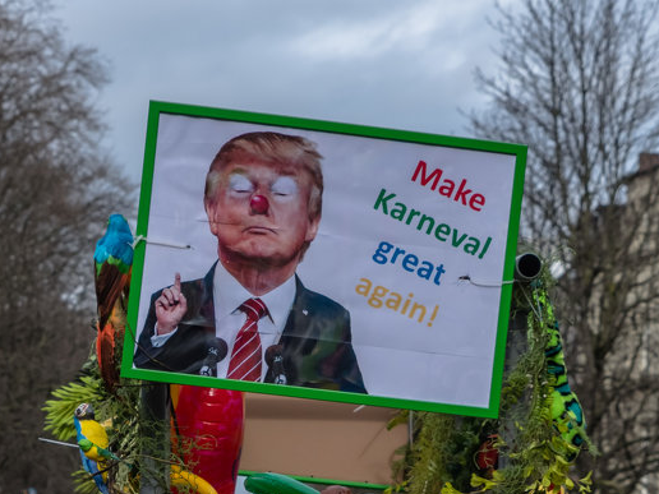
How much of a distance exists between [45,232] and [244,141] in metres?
29.8

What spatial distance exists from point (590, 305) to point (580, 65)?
11.7ft

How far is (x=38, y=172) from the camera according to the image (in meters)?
34.4

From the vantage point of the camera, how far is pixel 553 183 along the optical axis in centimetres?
2970

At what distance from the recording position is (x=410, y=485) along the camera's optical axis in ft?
22.8

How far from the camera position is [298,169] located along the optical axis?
242 inches

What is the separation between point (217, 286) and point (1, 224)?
94.1 feet

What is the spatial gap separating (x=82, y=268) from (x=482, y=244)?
3083cm

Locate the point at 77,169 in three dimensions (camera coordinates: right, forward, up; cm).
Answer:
(-461, 3697, 142)

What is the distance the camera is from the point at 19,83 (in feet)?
108

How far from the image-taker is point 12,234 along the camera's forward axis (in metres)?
34.6

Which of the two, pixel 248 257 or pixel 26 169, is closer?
pixel 248 257

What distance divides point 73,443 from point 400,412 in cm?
127

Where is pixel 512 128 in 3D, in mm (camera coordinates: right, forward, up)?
(2705, 30054, 1751)

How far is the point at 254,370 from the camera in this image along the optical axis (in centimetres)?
608

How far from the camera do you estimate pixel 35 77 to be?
33241mm

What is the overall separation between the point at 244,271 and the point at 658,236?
24049 millimetres

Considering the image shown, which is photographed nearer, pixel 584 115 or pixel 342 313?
pixel 342 313

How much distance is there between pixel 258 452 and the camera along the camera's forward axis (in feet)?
23.8

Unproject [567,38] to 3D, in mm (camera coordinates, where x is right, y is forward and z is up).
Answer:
(3495, 29958, 3052)

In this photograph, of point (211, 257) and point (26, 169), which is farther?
point (26, 169)
